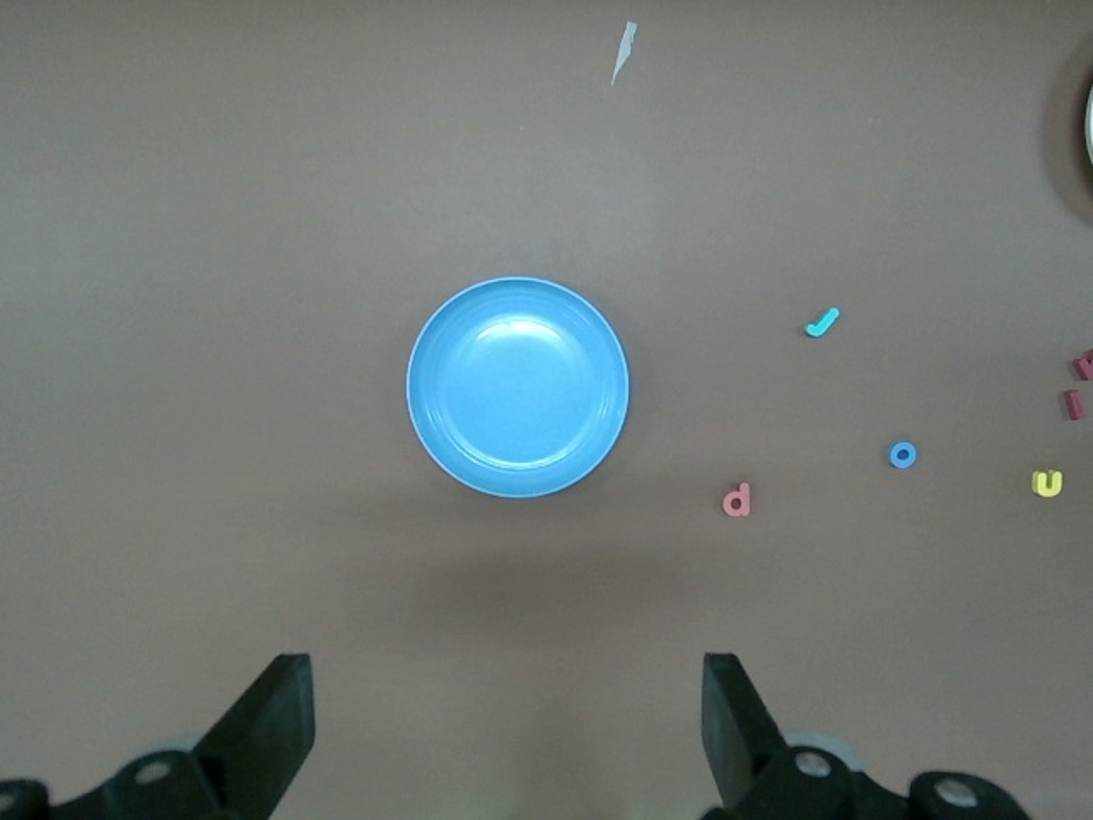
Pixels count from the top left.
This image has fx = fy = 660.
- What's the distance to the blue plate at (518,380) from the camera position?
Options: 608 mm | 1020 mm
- 608 mm
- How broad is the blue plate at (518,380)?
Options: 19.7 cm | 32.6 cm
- 19.7 cm
